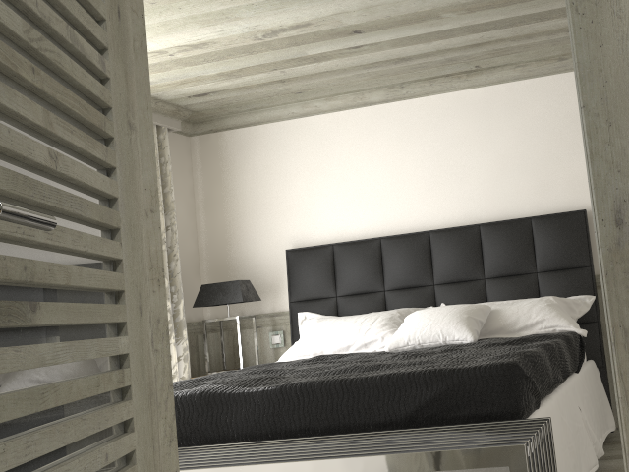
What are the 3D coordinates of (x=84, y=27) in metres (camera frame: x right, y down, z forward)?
(-0.45, -0.42, 1.83)

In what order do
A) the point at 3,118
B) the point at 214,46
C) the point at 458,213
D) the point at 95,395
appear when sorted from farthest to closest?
the point at 458,213 → the point at 214,46 → the point at 95,395 → the point at 3,118

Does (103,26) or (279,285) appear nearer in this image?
(103,26)

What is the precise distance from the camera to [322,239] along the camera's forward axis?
7.01 metres

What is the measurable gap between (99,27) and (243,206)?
5.39 meters

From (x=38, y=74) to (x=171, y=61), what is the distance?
4315mm

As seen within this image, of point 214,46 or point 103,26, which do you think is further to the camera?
point 214,46

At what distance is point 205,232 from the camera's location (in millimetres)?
7436

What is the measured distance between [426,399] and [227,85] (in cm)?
348

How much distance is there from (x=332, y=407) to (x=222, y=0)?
228 cm

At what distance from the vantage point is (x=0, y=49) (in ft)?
4.57

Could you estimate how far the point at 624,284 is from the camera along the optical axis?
1430mm

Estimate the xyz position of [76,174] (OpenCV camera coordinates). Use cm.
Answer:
(-43, -11, 168)

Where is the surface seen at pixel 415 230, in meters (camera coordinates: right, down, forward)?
(0.78, -0.04, 6.69)

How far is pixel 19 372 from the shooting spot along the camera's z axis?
141cm

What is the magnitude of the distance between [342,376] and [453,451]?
104 centimetres

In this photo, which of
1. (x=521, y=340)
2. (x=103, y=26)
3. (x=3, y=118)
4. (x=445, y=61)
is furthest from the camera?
(x=445, y=61)

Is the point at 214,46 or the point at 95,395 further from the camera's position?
the point at 214,46

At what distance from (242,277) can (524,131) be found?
2.60 meters

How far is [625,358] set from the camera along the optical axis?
1.43 m

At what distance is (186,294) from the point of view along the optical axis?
23.7ft

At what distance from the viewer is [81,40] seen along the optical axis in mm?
1785

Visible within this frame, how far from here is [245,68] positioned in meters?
5.99
